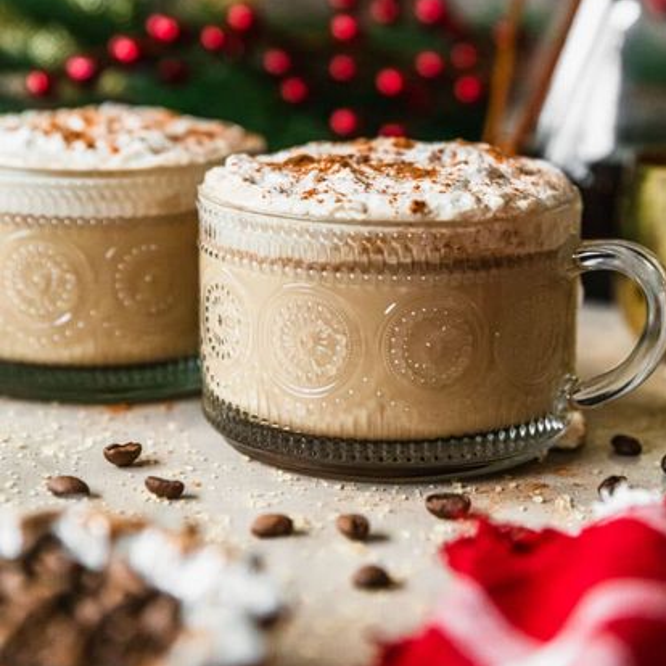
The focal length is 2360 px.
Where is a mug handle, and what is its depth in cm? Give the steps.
Location: (652, 327)
Endpoints: (623, 394), (634, 245)
Span in pixels = √((634 - 623)² + (394 - 245)²) = 149 px
Actual span ≈ 3.8 cm
Depth = focal length · actual span / span in pixels = 2360 · 3.8 / 149 = 60.2 cm
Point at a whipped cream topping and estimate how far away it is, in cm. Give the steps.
Location: (390, 182)
Endpoints: (206, 179), (573, 189)
Span in pixels = √((573 - 206)² + (189 - 179)²) = 367 px
Actual span ≈ 9.2 cm
Depth = focal length · actual span / span in pixels = 2360 · 9.2 / 367 = 59.2 cm
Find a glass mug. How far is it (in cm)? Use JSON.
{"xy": [402, 340], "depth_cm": 57.2}
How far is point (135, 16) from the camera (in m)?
0.832
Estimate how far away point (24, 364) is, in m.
0.644
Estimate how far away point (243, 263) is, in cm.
58.7
